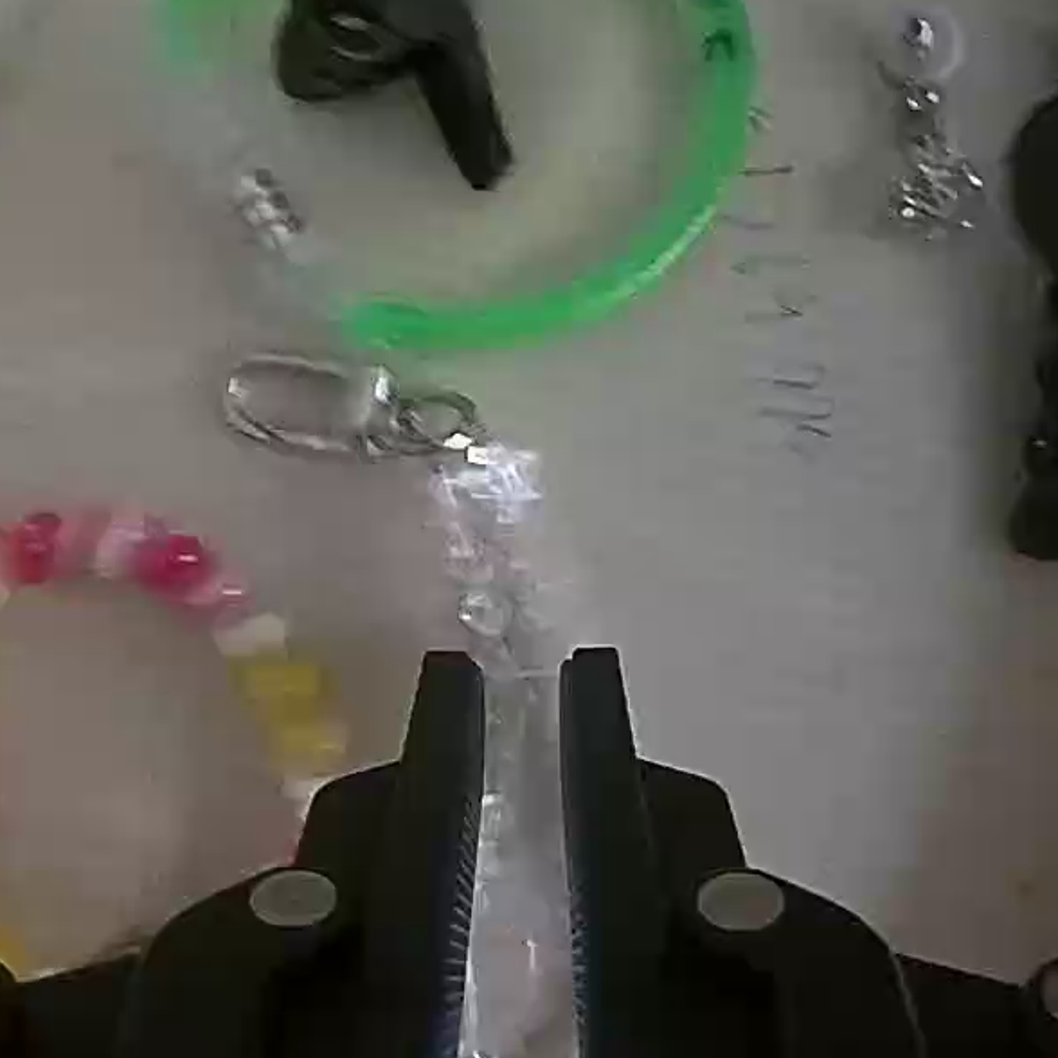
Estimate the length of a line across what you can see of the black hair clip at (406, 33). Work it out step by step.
True size ≈ 2.6 cm
Edges: (274, 48), (478, 26)
Apparent size = √((478 − 274)² + (48 − 26)²) = 205 px
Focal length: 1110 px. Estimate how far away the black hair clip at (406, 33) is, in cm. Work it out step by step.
Distance = focal length × true size ÷ apparent size = 1110 × 2.6 ÷ 205 = 14.1 cm
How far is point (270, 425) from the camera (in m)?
0.14
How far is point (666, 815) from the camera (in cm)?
8.8
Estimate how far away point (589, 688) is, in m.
0.11
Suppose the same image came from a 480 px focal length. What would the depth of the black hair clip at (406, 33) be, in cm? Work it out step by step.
Distance = focal length × true size ÷ apparent size = 480 × 2.6 ÷ 205 = 6.1 cm
